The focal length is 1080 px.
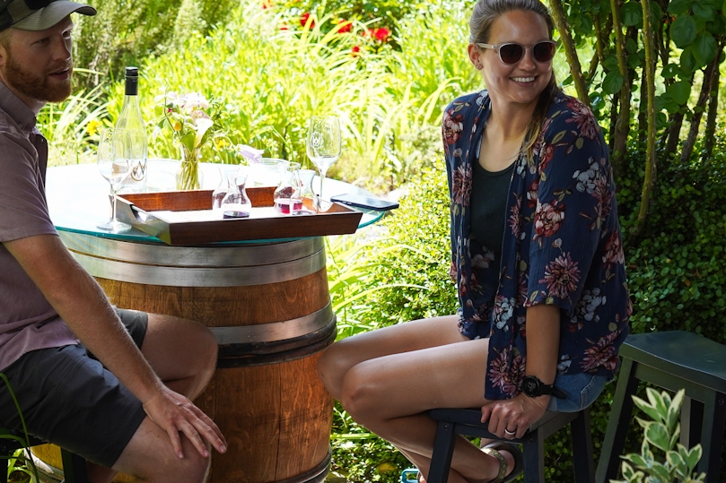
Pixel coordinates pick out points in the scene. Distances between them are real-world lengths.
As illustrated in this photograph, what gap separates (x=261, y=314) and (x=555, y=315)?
2.25 ft

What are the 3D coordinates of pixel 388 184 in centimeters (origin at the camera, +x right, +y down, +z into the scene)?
(12, -29, 536)

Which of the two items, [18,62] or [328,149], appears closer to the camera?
[18,62]

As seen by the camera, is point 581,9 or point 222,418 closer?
point 222,418

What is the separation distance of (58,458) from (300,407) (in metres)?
0.62

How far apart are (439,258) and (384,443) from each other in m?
0.64

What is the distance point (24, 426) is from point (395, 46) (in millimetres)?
5517

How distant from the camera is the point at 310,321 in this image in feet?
8.81

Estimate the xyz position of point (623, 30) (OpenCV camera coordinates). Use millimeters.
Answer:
(868, -705, 3623)

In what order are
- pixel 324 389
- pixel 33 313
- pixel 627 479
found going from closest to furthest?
pixel 627 479, pixel 33 313, pixel 324 389

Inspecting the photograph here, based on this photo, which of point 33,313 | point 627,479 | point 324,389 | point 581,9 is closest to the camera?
point 627,479

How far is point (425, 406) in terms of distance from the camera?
8.23 ft

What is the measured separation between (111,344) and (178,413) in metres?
0.20

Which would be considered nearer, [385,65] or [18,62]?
[18,62]

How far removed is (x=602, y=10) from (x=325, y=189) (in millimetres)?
1219

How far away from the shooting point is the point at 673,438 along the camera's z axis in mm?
1177

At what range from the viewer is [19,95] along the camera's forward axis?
2344mm

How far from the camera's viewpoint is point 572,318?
247 centimetres

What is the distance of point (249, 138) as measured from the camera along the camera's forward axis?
5.31 m

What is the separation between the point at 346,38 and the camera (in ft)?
22.2

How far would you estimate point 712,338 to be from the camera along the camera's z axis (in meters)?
3.32

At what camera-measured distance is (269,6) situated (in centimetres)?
723

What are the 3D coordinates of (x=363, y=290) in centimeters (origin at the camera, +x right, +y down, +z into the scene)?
(0, 18, 389)
